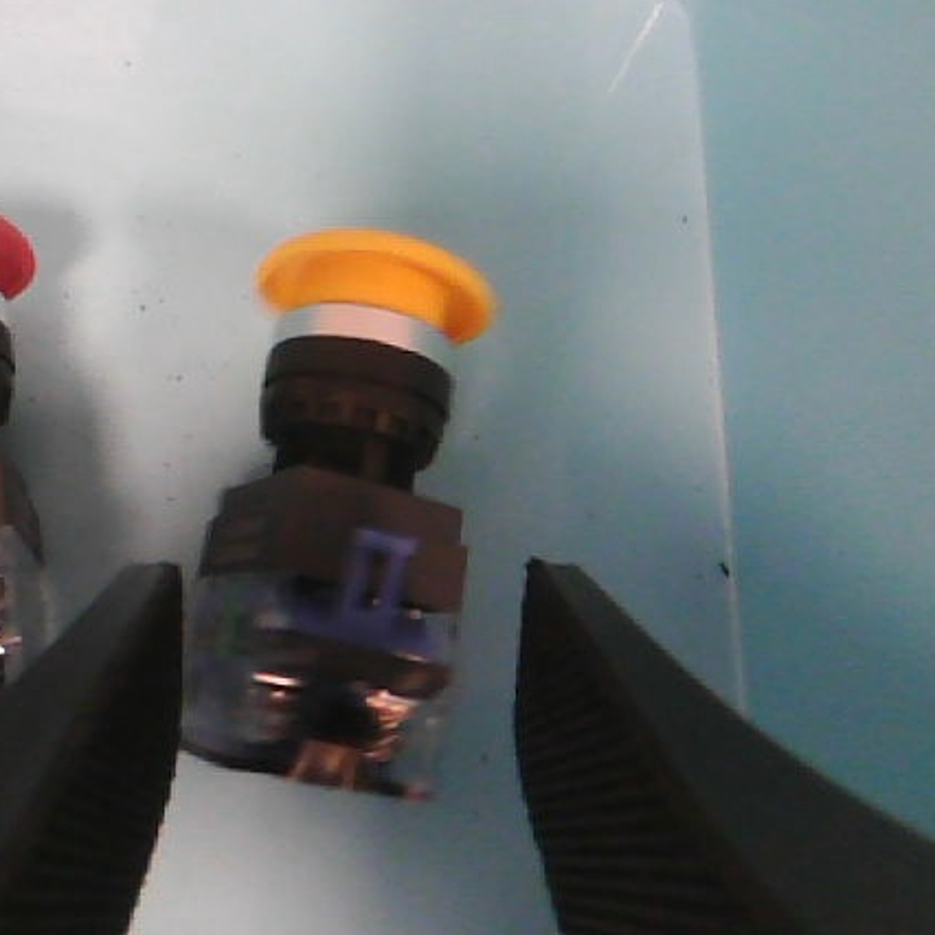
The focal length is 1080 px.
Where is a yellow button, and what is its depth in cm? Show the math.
Pixel: (372, 266)
Edge pixels: (267, 258), (494, 299)
Size in pixels = √((494 - 267)² + (299 - 258)²) = 231 px
True size ≈ 3.8 cm
Distance from the camera = focal length × true size / size in pixels = 1080 × 3.8 / 231 = 17.8 cm
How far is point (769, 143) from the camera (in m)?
0.197
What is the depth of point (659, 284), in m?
0.225
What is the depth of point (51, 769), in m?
0.074
